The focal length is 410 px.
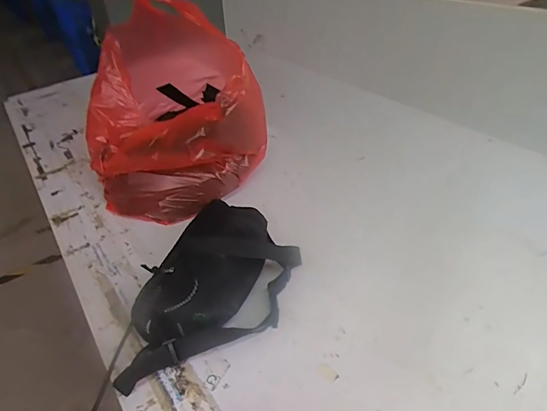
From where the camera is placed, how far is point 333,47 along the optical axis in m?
1.445

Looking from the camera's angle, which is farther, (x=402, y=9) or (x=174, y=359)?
(x=402, y=9)

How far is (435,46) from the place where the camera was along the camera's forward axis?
1.241 meters

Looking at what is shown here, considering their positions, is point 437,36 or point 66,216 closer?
point 66,216

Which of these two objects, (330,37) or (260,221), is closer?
(260,221)

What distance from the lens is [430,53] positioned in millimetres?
1254

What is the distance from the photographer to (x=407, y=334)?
0.533 m

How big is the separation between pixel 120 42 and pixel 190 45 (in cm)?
17.2

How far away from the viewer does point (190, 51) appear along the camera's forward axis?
90.5 centimetres

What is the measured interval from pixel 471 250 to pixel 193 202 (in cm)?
46.8

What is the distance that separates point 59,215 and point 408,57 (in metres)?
1.085

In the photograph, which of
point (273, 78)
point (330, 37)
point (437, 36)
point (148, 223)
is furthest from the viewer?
point (273, 78)

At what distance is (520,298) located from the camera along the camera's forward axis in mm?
574

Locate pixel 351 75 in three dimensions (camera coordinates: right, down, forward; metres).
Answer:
(0.267, -0.445, 1.443)

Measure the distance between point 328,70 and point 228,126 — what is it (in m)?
0.907

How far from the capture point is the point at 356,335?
53.4 cm

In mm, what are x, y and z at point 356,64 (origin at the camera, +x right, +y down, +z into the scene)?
(277, -474, 1423)

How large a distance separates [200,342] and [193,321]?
1.11 inches

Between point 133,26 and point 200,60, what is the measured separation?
197mm

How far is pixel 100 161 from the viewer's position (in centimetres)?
79.9

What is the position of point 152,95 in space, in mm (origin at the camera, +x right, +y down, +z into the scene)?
(-268, -243, 907)

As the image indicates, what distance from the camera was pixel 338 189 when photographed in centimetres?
80.3

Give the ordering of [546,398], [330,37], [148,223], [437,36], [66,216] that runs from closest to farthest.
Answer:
[546,398] → [148,223] → [66,216] → [437,36] → [330,37]
